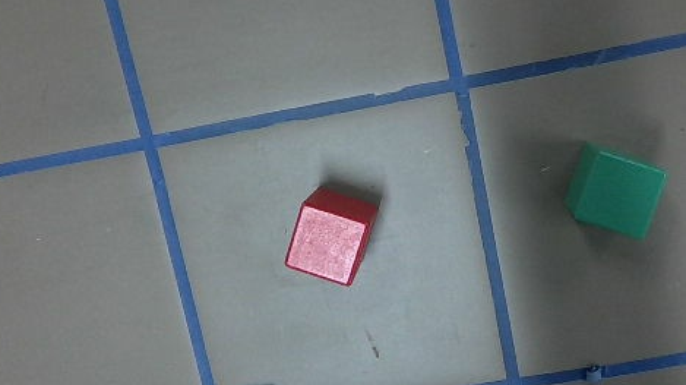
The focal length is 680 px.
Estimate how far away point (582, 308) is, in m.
0.517
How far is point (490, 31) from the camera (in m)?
0.488
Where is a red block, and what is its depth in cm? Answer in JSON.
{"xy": [332, 224], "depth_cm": 46.1}
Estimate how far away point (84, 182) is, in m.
0.519
